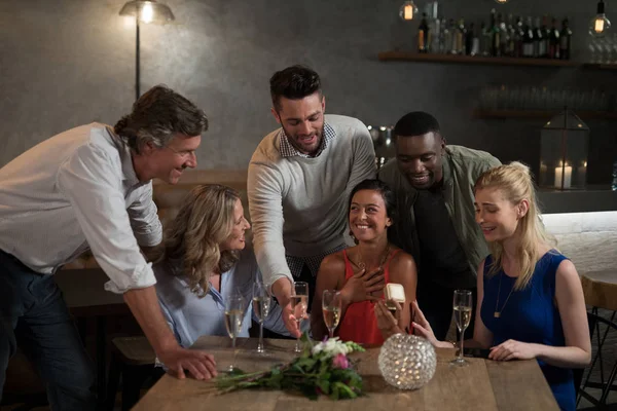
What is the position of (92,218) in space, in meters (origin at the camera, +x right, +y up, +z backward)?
(-0.57, -0.03, -2.04)

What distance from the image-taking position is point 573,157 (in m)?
4.87

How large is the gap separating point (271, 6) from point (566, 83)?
2636mm

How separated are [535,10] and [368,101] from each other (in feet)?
5.32

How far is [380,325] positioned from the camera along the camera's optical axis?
233 centimetres

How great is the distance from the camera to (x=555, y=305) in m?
2.40

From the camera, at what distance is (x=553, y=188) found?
15.7ft

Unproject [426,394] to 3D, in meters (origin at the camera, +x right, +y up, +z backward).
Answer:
(0.29, -0.46, -1.93)

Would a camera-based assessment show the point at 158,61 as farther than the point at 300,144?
Yes

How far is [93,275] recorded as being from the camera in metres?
4.00

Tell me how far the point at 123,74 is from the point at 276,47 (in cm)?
112

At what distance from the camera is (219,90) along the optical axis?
5.66 meters

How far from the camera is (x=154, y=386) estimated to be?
195 cm

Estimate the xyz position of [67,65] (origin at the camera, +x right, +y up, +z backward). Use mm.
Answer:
(-1622, 944, -5258)

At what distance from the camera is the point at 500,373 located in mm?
2086

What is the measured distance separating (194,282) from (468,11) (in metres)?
4.30

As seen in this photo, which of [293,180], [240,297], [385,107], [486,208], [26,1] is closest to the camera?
[240,297]

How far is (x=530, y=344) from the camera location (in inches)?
87.7

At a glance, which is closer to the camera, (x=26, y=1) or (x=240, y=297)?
(x=240, y=297)

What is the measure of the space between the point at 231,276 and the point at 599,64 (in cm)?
478

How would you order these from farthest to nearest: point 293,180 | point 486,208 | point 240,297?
point 293,180
point 486,208
point 240,297

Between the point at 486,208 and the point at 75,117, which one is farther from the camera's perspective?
the point at 75,117

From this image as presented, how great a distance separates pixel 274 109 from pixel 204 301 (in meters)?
0.72
